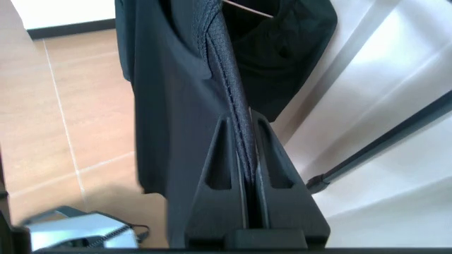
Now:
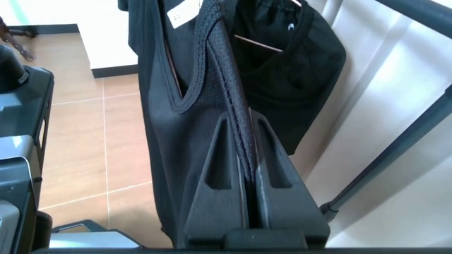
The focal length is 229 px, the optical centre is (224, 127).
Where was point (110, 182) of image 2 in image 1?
[78, 161]
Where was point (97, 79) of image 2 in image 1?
[35, 41]
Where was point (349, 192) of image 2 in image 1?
[342, 167]
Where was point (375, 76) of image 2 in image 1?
[365, 44]
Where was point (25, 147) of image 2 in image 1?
out of view
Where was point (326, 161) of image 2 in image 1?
[307, 127]
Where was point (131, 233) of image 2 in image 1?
[111, 211]
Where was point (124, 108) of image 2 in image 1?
[78, 76]
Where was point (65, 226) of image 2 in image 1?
[39, 217]
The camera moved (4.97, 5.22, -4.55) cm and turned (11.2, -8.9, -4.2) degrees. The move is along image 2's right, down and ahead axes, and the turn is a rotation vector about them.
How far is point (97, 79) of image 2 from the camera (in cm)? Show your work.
In image 1: (35, 41)
Lens distortion: small
Without the rotation = (35, 41) rotated by (-11.2, 8.9, 4.2) degrees = (100, 85)
Shift in y = 85 - 79 = 6 px, too small to triangulate
Estimated depth ~ 185.6 cm
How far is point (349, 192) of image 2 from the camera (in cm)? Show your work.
In image 1: (342, 167)
Lens distortion: small
Without the rotation = (342, 167) rotated by (-11.2, 8.9, 4.2) degrees = (395, 234)
Shift in x = 395 - 349 = 46 px
Pixels from centre = 395 - 224 = 171 px
Depth = (focal length * move right - pixels from centre * move ahead) / shift = (229 * 4.97 - 171 * (-4.55)) / 46 = (1138.13 - (-778.05)) / 46 = 1916.18 / 46 = 41.7 cm
